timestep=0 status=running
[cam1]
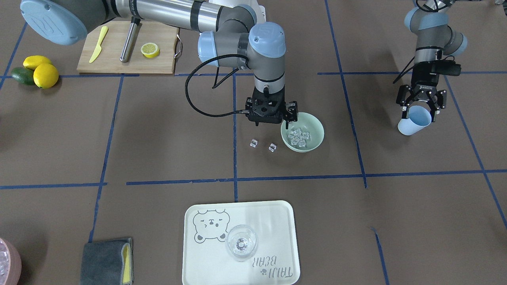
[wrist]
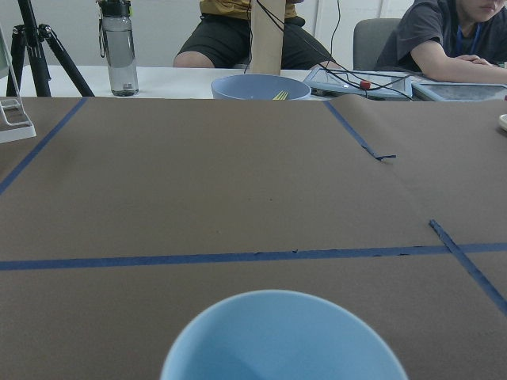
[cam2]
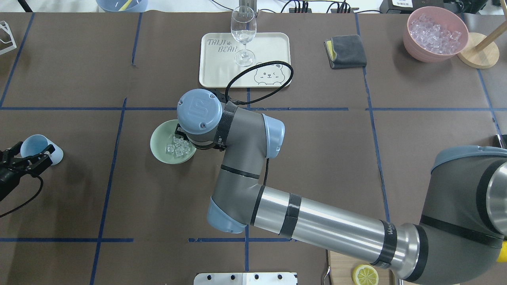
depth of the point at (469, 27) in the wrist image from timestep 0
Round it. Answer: 133 cm
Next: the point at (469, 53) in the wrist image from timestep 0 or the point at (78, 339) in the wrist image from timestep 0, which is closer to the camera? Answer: the point at (78, 339) in the wrist image from timestep 0
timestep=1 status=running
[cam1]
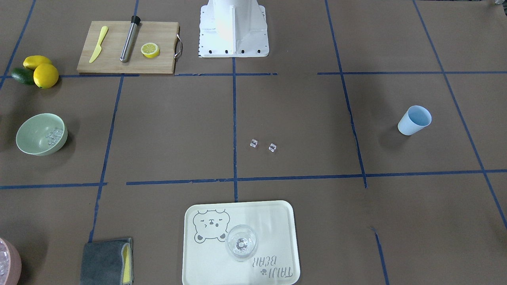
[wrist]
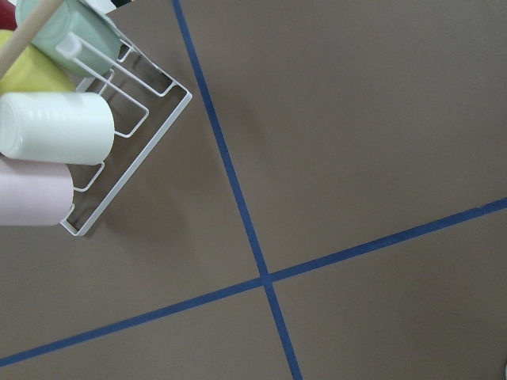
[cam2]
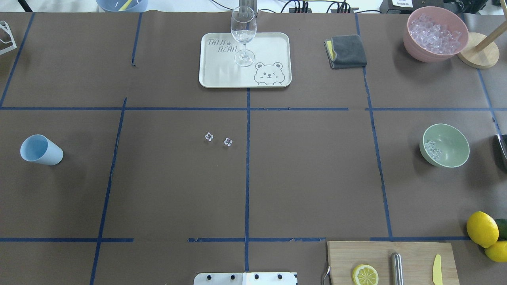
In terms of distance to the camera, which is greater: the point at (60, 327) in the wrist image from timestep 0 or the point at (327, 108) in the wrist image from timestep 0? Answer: the point at (327, 108) in the wrist image from timestep 0
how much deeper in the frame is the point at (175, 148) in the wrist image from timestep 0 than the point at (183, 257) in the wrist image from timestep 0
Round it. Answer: 17 cm
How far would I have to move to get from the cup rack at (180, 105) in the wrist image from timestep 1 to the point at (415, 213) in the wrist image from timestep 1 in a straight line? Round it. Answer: 29 cm
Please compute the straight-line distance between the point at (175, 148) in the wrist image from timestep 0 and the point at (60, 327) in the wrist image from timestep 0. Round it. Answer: 27 cm
